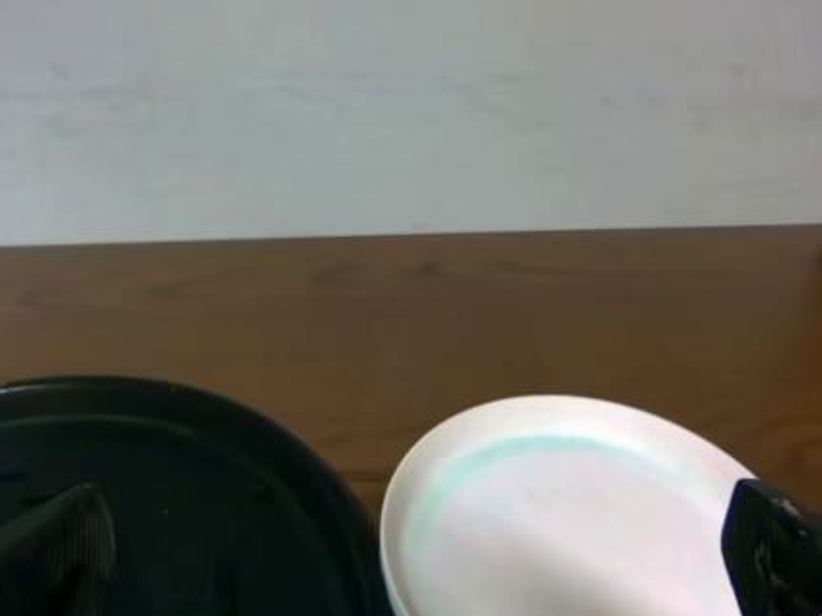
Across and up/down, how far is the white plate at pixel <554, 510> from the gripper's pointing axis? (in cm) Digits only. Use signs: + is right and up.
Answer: 7.4, -15.3
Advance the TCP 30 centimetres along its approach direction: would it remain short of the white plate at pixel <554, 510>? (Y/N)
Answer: N
